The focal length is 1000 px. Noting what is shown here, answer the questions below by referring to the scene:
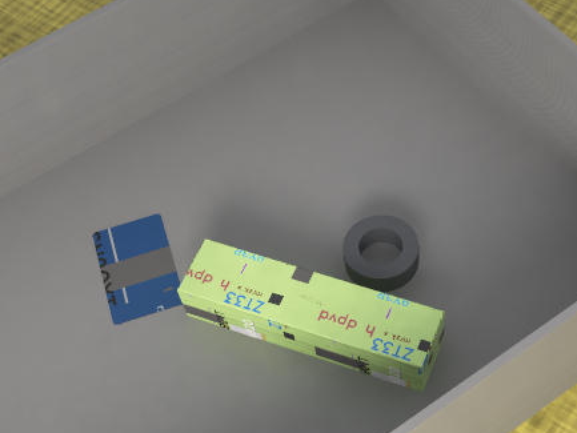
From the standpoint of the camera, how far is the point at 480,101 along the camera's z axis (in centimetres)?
81.0

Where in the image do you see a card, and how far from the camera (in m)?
[137,269], 0.753 m

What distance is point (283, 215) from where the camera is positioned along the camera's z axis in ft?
2.518

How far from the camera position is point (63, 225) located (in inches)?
30.94

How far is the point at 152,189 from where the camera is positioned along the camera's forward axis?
79.6 cm

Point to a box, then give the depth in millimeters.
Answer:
(313, 313), 671 millimeters

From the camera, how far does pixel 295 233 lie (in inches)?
29.78

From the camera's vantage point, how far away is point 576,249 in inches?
28.31
